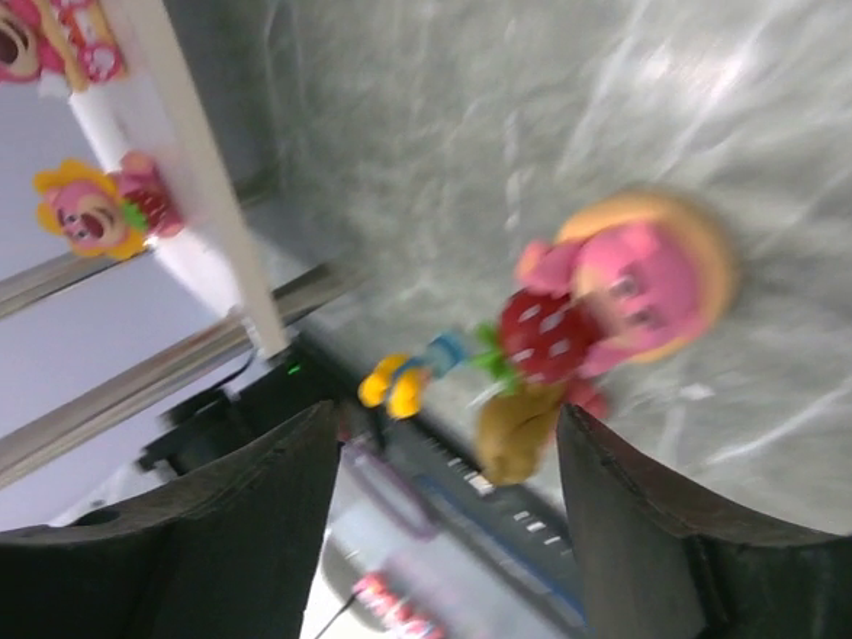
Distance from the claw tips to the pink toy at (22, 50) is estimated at 24.3 cm.
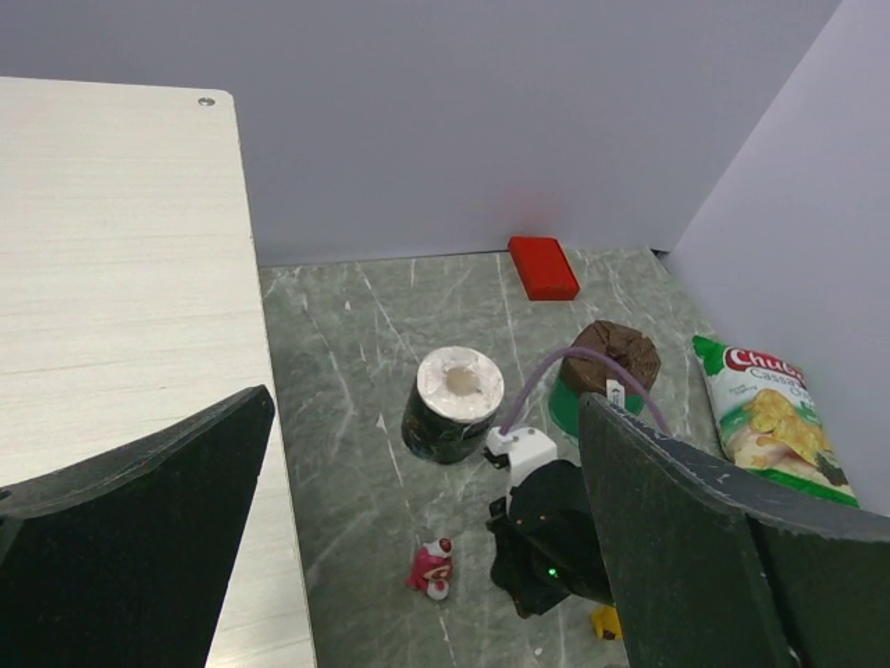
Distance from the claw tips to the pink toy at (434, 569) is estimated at 42.5 cm.
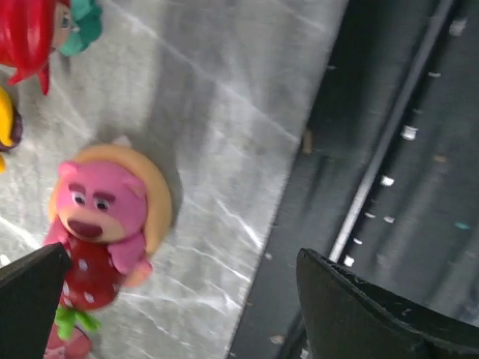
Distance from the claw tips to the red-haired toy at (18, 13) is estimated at 9.2 cm.
